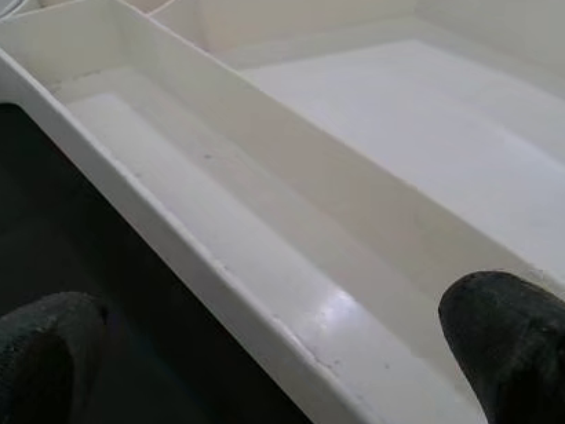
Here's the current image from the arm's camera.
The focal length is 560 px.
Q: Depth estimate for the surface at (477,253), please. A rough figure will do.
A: 13 centimeters
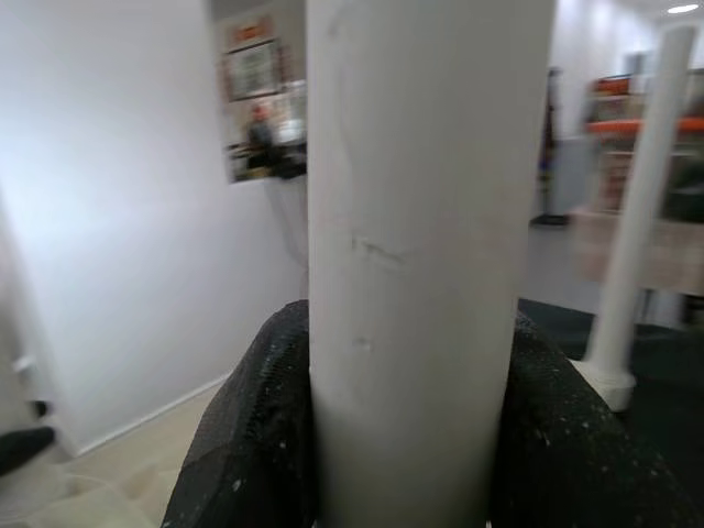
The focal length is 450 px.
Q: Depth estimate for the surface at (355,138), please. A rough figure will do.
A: 6 centimeters
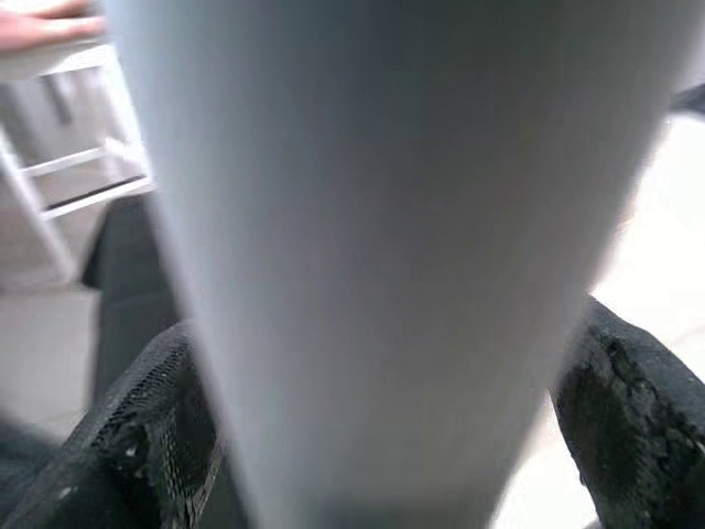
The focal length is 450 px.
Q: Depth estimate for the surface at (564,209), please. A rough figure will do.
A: 5 centimeters
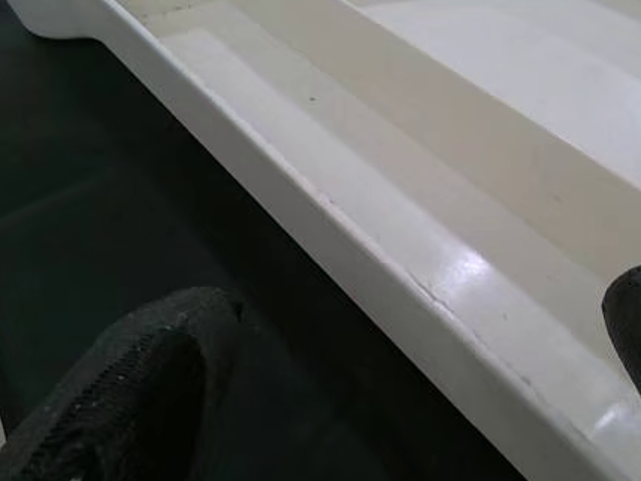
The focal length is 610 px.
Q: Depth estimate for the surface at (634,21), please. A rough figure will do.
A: 23 centimeters
